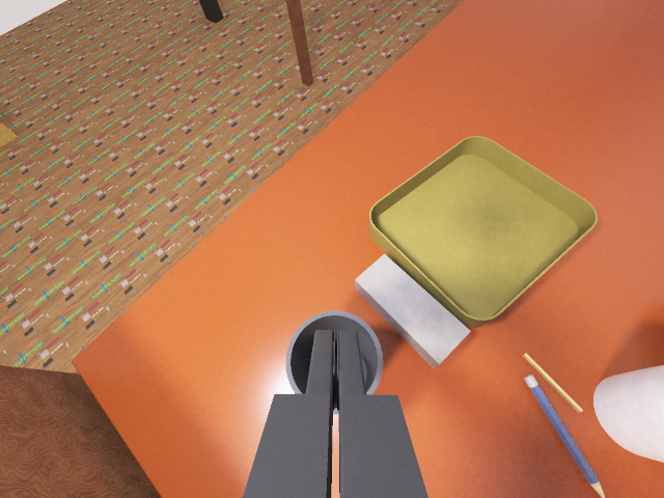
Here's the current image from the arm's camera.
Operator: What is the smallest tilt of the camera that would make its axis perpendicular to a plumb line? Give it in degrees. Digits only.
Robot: 62
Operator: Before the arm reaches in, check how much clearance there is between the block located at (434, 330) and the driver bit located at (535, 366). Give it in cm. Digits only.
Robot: 6.7
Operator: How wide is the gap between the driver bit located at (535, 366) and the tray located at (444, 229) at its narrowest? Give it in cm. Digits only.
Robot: 4.9
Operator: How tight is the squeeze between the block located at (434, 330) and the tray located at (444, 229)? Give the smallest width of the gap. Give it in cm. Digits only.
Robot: 0.8
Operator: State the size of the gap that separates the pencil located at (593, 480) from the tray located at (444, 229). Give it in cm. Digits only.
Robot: 6.6
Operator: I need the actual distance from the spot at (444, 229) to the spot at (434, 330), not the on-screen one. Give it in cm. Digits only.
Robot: 15.9
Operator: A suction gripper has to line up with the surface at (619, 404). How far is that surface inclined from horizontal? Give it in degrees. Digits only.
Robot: 87
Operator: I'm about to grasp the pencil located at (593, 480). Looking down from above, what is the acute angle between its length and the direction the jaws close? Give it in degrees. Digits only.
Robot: 70
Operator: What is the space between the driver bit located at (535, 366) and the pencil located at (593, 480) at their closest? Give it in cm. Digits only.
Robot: 0.9
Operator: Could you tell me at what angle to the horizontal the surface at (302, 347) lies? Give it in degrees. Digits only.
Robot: 87
